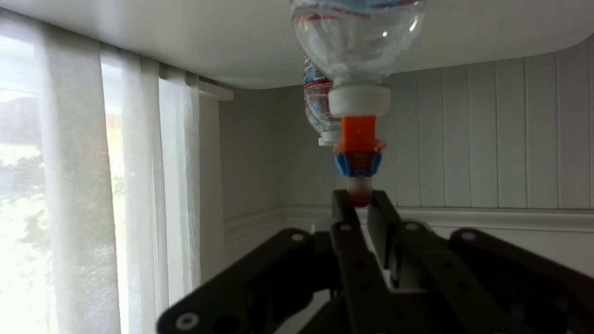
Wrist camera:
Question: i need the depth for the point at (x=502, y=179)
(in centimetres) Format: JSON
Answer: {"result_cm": 107}

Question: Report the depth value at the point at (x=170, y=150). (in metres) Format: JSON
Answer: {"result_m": 0.79}

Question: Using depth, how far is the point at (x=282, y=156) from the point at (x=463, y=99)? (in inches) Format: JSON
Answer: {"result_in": 26}

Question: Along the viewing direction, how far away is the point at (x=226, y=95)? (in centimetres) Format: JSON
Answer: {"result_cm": 94}

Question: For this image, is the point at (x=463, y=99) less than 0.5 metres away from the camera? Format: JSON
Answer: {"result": false}

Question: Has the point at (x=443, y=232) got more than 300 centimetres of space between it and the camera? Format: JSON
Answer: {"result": false}

